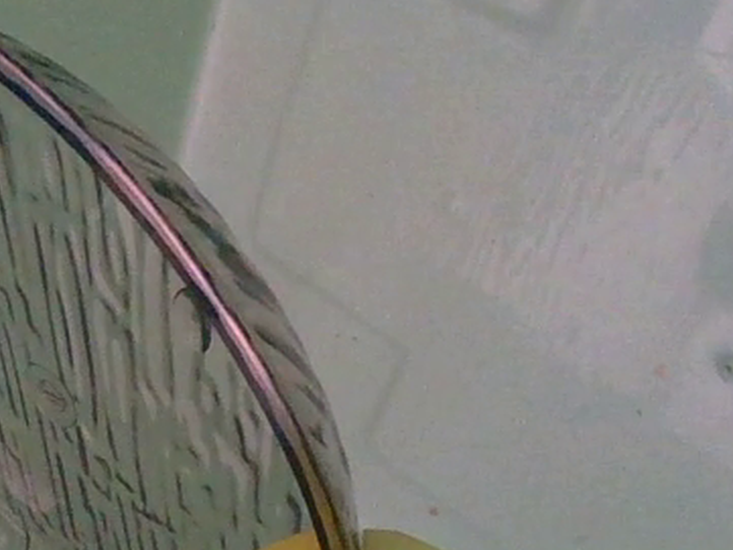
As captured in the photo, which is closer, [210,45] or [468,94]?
[468,94]

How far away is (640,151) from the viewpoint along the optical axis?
158 millimetres

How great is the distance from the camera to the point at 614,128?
0.160 metres

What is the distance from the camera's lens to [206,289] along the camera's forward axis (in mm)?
72

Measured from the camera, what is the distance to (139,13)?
205 millimetres

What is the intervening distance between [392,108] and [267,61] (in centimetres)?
3.9

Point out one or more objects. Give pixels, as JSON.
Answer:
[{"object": "clear plate", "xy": [5, 317]}]

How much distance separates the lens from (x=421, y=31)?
0.179 metres

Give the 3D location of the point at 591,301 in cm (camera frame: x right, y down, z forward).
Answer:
(4.8, 0.6, 17.0)

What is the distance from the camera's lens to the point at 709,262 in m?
0.155

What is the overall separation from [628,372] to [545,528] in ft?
0.151

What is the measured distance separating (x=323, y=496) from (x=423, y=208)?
120mm

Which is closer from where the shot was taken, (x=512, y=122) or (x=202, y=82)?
(x=512, y=122)

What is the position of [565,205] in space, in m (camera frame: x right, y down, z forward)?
(0.042, -0.014, 0.169)

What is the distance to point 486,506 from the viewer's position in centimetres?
19.6

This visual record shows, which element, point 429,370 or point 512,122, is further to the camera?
point 429,370

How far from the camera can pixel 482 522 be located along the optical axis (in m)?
0.197

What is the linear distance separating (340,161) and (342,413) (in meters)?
0.066
